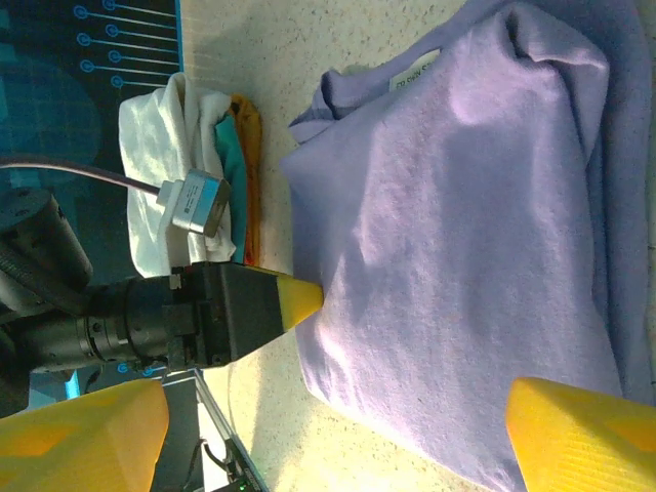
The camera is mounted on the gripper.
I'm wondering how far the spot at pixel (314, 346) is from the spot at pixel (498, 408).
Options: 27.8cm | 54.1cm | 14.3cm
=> 14.3cm
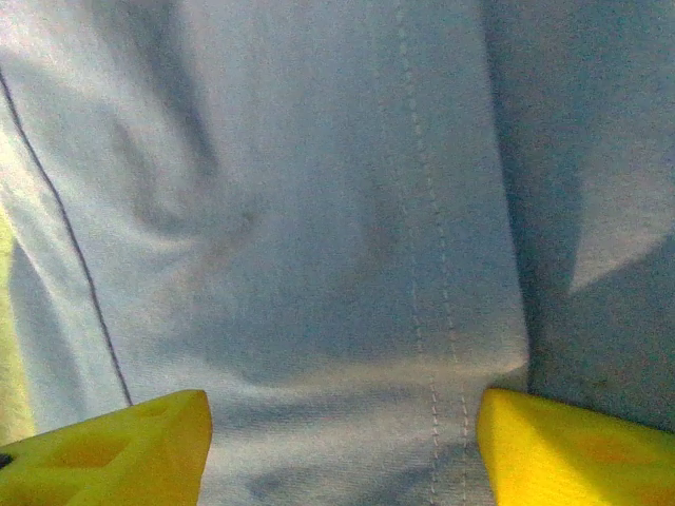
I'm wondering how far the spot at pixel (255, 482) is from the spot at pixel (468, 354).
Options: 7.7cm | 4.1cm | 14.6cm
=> 7.7cm
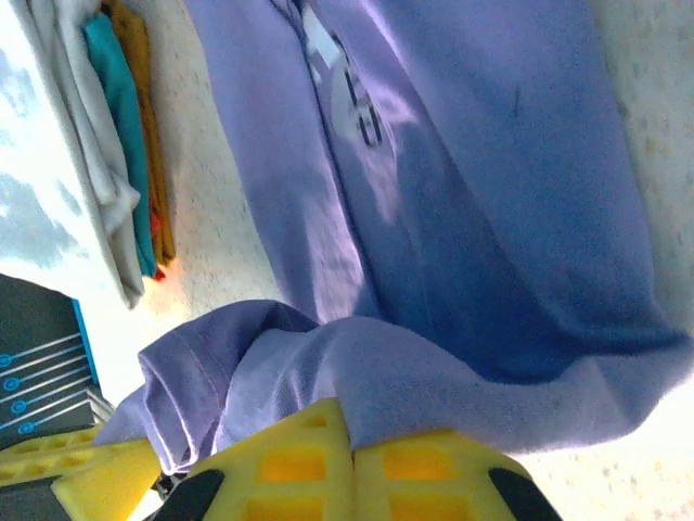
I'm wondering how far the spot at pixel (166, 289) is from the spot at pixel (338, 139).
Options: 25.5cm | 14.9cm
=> 25.5cm
